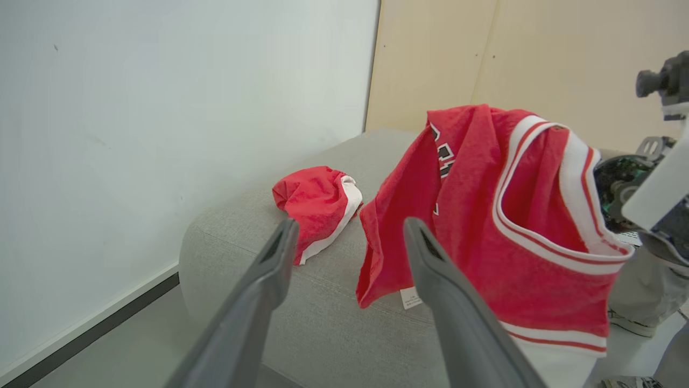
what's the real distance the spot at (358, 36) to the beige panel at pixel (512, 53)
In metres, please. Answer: 0.67 meters
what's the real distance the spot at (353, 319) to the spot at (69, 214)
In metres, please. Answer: 0.56 meters
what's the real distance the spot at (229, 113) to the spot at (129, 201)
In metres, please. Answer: 0.34 meters
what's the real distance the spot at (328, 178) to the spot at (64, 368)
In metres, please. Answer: 0.71 meters
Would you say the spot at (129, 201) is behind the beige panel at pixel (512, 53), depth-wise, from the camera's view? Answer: No
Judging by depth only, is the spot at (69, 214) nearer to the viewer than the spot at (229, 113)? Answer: Yes
